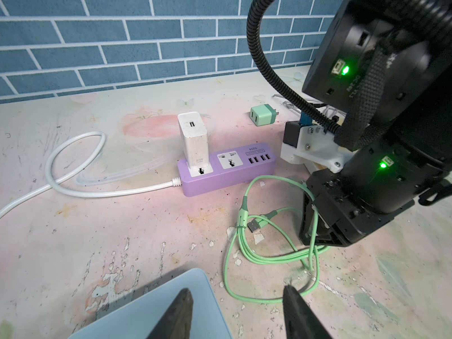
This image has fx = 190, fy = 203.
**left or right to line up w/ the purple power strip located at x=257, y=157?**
right

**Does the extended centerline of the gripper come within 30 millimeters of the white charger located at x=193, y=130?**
Nope.

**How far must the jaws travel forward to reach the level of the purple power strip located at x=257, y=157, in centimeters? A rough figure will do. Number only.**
23

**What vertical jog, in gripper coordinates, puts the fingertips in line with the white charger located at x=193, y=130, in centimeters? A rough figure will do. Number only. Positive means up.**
3

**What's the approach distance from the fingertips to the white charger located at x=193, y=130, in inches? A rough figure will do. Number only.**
8

